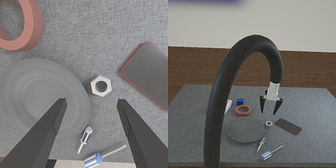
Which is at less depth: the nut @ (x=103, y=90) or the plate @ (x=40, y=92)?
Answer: nut
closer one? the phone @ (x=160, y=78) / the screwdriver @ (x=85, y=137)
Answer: phone
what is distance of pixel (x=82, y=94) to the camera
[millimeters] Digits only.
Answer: 182
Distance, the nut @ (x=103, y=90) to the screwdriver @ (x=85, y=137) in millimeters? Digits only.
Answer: 132
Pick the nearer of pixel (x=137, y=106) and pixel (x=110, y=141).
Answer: pixel (x=137, y=106)
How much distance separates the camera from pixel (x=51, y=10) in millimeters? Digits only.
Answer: 158
